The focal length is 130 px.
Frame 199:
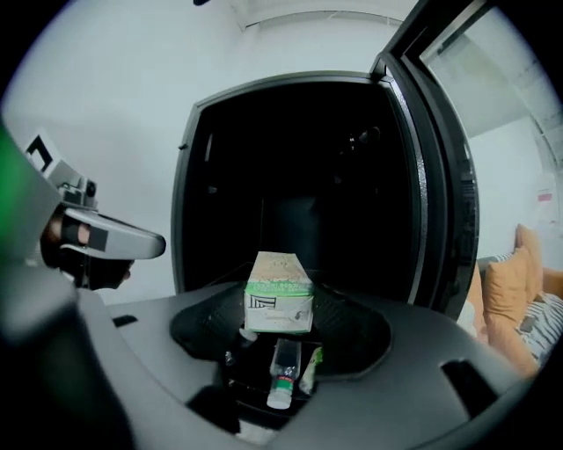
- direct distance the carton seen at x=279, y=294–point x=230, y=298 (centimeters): 3.5
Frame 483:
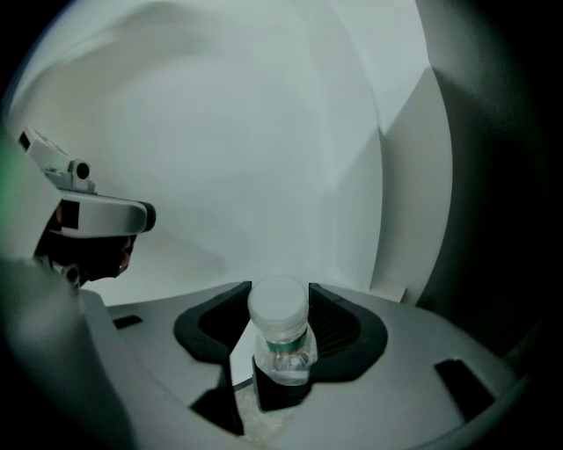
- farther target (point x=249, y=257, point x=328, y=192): point x=328, y=192
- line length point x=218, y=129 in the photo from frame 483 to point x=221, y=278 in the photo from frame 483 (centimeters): 29.0
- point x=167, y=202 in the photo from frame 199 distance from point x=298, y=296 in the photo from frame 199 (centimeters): 63.2
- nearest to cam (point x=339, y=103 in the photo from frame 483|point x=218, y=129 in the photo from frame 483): point x=218, y=129 in the photo from frame 483
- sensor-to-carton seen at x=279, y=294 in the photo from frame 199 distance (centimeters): 8.9
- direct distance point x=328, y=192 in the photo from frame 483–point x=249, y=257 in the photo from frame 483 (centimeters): 29.3
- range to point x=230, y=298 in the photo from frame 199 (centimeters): 7.3
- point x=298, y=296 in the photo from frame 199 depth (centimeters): 8.9
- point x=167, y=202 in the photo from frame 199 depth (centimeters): 46.1
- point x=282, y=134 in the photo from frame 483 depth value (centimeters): 27.5
